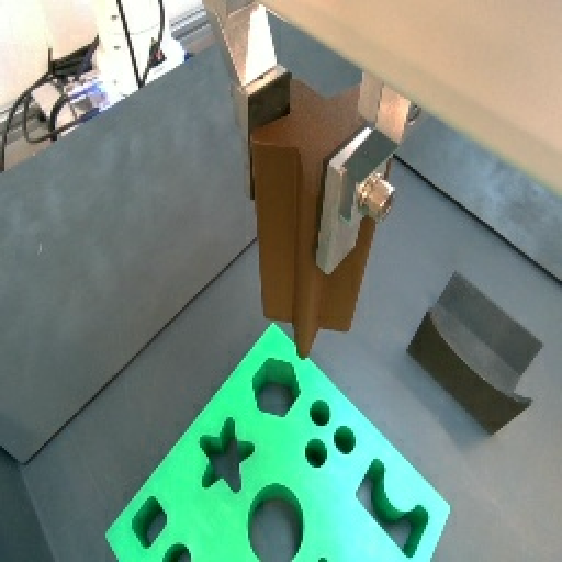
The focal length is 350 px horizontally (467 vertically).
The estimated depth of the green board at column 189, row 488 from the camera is 13.0 in.
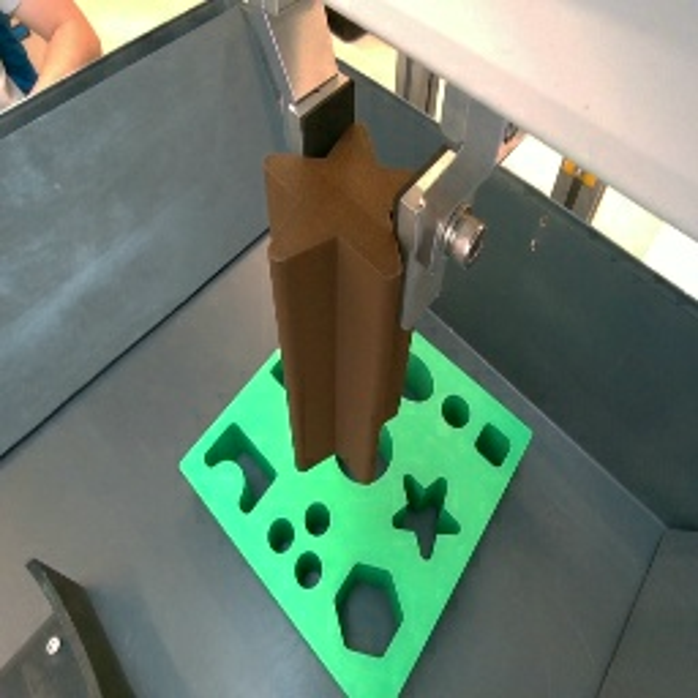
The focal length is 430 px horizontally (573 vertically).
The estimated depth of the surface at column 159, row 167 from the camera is 20.3 in.
